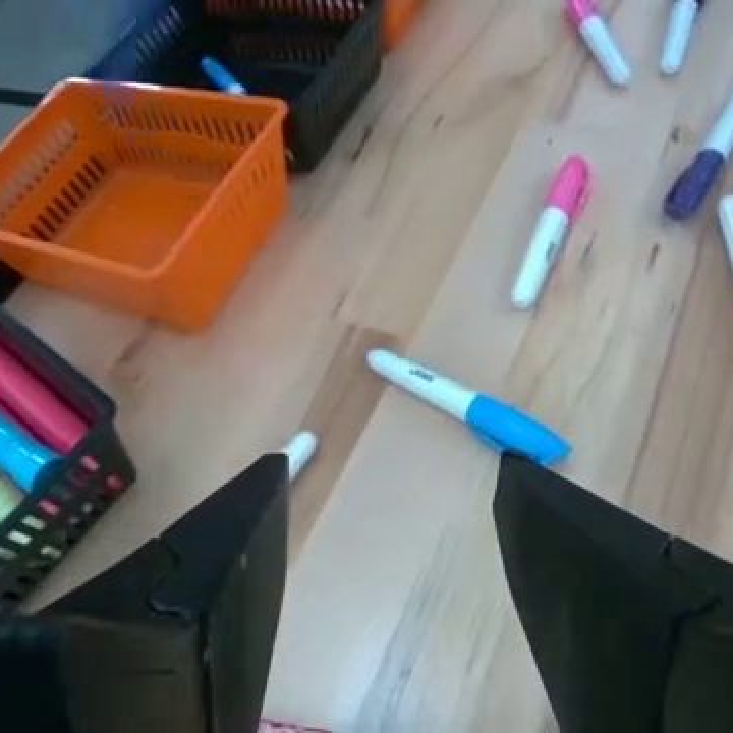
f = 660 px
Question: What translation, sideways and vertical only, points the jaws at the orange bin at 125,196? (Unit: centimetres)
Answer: left 13.4 centimetres, up 2.1 centimetres

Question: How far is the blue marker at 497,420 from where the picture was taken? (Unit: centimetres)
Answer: roughly 24.1 centimetres

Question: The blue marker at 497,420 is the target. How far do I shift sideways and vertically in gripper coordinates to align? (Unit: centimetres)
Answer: right 4.8 centimetres, down 4.3 centimetres

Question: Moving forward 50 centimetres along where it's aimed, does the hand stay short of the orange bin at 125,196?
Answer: nope

